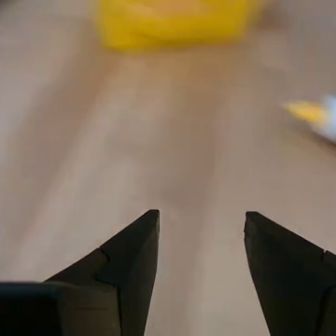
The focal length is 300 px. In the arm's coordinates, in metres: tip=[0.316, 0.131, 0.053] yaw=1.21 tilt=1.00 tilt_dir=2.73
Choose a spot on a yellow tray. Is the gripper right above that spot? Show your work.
Yellow tray: at (170, 22)
Where the gripper would land: (183, 278)
Gap right in the image ≈ -0.010 m
Gap up in the image ≈ 0.202 m
Image right, in the arm's axes = (cos(yaw), sin(yaw)) = (cos(1.21), sin(1.21)) = (0.353, 0.936)
Image up, in the arm's axes = (-sin(yaw), cos(yaw)) = (-0.936, 0.353)
Move = gap right × image right + gap up × image up = -0.010 × (0.353, 0.936) + 0.202 × (-0.936, 0.353) = (-0.193, 0.062) m
New position = tip + move = (0.316, 0.131) + (-0.193, 0.062) = (0.123, 0.193) m
Distance to move = √((-0.193)² + 0.062²) = 0.203 m
Lined up (within 0.02 m)? 0.203 ≥ 0.02, so no
